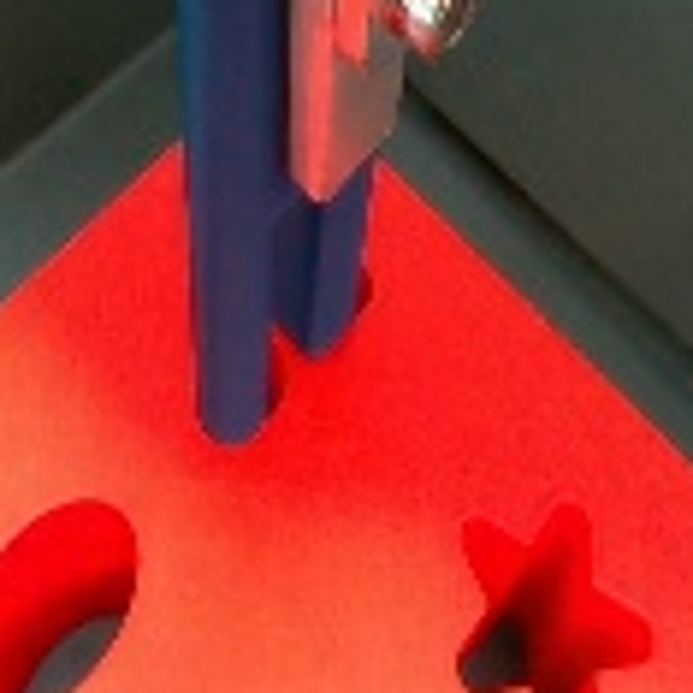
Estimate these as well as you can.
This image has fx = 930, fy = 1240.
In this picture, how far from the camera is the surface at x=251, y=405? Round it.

Around 18 centimetres.

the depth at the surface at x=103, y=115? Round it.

About 29 centimetres.

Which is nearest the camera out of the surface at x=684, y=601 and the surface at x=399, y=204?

Looks like the surface at x=684, y=601.

